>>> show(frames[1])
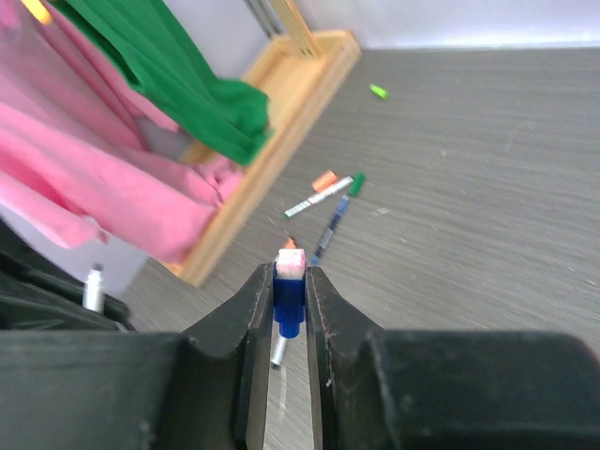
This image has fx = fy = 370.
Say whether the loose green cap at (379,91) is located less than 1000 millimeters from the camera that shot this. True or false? True
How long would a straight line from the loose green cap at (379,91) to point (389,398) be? 691 millimeters
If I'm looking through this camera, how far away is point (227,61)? 832 millimeters
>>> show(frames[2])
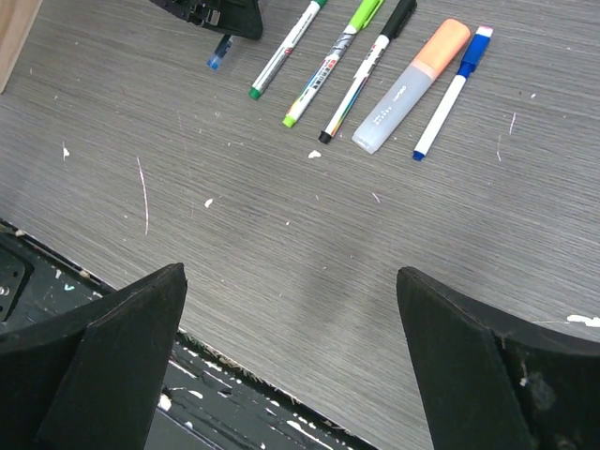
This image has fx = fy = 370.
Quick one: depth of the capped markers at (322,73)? 312 millimeters
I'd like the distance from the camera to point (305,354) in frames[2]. 298 millimeters
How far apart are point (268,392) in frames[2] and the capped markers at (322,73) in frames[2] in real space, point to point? 272 millimeters
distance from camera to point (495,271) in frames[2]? 265 millimeters
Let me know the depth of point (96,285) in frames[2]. 367 millimeters
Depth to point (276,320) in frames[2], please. 308 millimeters
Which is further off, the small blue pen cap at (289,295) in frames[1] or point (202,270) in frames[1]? Point (202,270) in frames[1]
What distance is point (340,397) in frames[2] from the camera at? 286 millimeters
